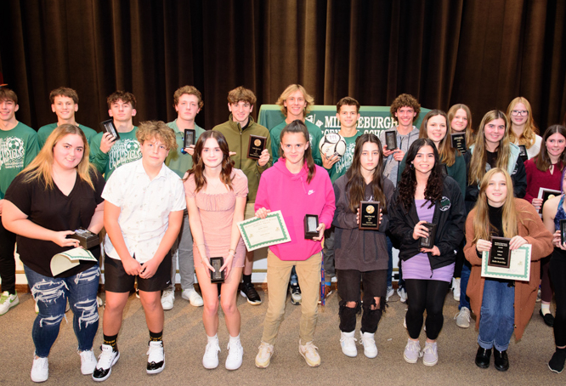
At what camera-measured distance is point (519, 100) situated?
144 inches

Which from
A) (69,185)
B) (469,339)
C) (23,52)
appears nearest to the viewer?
(69,185)

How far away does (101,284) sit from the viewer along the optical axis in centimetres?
411

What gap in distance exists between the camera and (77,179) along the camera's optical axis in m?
2.50

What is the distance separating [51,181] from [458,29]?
605 cm

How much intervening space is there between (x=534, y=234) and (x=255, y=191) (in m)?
2.17

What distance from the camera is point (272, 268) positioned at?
2705mm

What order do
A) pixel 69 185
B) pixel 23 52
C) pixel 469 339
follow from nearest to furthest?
pixel 69 185, pixel 469 339, pixel 23 52

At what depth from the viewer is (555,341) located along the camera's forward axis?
9.25ft

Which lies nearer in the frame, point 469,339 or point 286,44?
point 469,339

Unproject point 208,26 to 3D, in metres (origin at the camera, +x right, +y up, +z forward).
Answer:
(-1.03, 2.29, 6.14)

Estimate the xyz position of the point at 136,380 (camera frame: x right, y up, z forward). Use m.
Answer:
(-0.91, -1.16, 2.67)

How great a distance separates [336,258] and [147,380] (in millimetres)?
1403

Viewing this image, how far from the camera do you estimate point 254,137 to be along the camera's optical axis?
333 cm

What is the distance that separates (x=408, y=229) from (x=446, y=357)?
0.97 meters

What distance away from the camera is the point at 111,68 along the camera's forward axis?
20.3ft

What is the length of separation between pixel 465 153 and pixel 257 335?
215cm

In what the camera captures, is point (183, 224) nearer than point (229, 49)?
Yes

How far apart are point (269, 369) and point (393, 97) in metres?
4.92

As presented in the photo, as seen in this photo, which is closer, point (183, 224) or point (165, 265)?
point (165, 265)

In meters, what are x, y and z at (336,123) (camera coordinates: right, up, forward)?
(0.57, 0.74, 4.73)

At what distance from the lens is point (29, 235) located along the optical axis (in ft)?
7.71

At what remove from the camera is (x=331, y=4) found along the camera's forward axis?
6176 mm
